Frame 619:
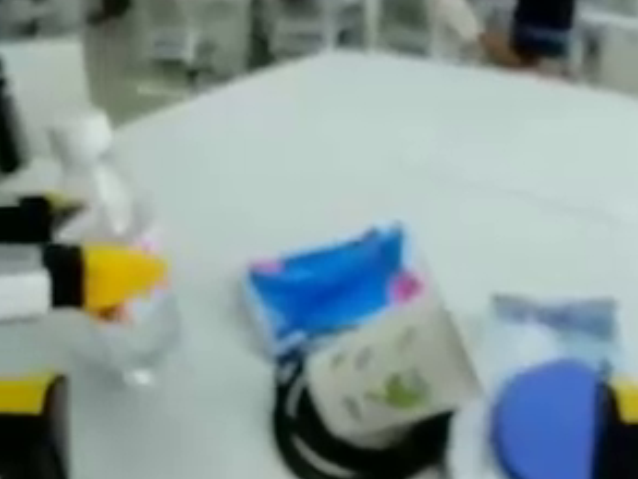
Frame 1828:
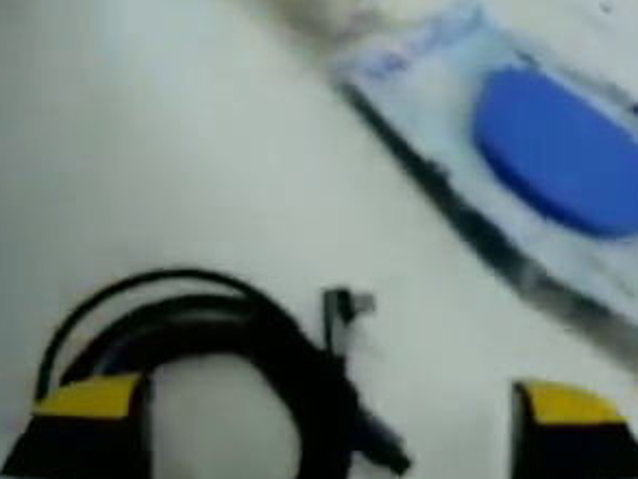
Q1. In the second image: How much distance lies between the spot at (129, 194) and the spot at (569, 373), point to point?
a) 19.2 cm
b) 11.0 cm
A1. a

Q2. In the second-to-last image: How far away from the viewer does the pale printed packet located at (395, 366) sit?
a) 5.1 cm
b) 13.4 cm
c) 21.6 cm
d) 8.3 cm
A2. c

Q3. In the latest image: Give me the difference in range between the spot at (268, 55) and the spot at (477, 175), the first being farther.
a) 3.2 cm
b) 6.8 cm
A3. b

